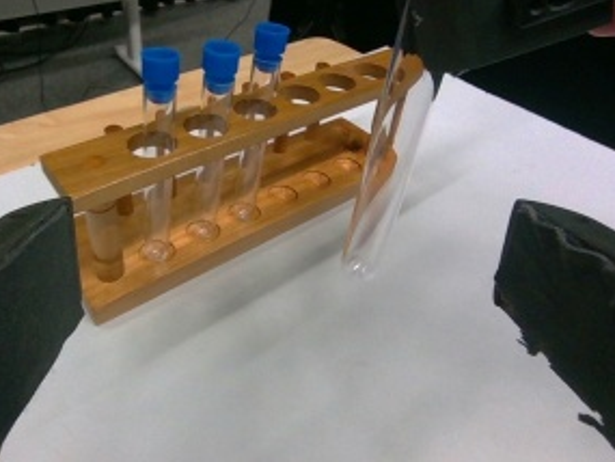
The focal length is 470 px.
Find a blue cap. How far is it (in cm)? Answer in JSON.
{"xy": [158, 57], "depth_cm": 19.4}
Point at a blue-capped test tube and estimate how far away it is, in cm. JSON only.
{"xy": [270, 35], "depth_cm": 21.8}
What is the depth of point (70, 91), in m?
1.654
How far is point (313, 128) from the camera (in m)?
0.349
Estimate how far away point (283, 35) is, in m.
0.220
